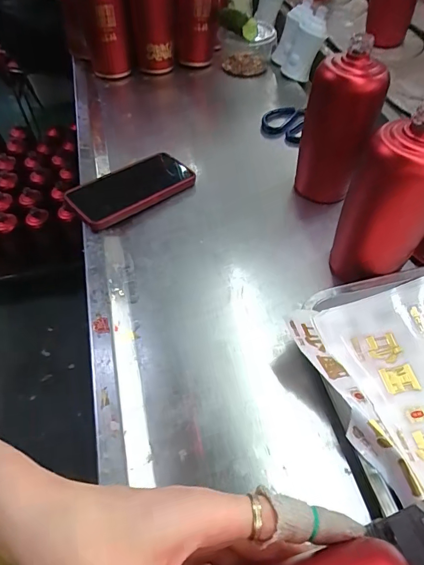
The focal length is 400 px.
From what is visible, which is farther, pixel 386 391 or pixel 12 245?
pixel 12 245

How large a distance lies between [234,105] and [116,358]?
2.074ft

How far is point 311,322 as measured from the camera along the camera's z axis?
1.293 feet

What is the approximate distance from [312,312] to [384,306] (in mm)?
77

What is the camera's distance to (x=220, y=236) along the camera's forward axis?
502 mm

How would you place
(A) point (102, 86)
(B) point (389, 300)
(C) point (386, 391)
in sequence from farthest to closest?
1. (A) point (102, 86)
2. (B) point (389, 300)
3. (C) point (386, 391)

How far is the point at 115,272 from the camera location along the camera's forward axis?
1.513 feet

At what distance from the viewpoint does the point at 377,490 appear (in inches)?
12.08

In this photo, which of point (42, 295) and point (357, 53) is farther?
point (42, 295)

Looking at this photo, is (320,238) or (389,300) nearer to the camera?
(389,300)

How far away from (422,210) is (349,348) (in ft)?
0.480

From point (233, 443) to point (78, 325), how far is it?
0.966 metres

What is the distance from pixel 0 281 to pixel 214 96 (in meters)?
0.894

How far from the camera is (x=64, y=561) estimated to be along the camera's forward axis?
0.542ft

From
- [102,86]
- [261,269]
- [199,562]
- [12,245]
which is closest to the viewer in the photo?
[199,562]

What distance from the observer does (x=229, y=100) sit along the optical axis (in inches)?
32.04

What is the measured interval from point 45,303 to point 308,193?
3.243ft

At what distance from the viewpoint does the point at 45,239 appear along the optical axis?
1.205 m

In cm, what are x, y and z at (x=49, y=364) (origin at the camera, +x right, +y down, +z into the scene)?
(-47.8, 24.2, 118.5)

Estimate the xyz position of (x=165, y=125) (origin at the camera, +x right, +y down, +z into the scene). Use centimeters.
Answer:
(-9.2, -31.3, 79.8)

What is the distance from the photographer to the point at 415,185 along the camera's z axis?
1.174ft

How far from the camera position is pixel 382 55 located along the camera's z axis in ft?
2.527

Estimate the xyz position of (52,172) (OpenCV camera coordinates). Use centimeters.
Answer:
(-51.2, -35.2, 128.9)
